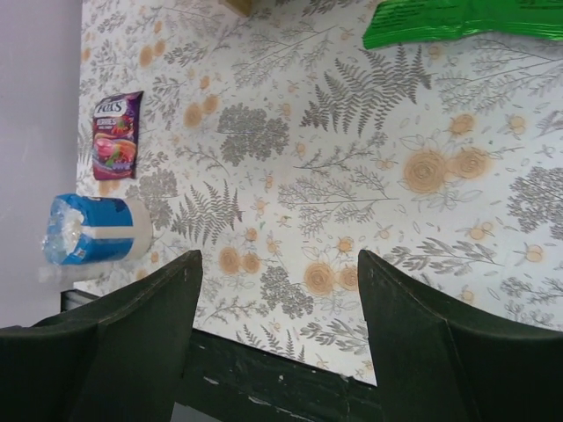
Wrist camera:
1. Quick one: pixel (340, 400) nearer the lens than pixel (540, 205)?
no
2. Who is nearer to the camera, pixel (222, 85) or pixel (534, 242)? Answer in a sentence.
Of pixel (222, 85) and pixel (534, 242), the shallower in depth is pixel (534, 242).
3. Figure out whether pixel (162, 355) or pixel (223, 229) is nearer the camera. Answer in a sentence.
Between pixel (223, 229) and pixel (162, 355), the one closer to the camera is pixel (162, 355).
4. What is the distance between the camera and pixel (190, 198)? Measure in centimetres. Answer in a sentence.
In this image, the depth of pixel (190, 198) is roughly 54.8 cm.
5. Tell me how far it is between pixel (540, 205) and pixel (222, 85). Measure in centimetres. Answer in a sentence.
The direct distance between pixel (540, 205) and pixel (222, 85) works out to 42.2 cm.
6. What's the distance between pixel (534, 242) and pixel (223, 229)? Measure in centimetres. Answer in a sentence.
The vector from pixel (534, 242) to pixel (223, 229) has a length of 37.0 cm.
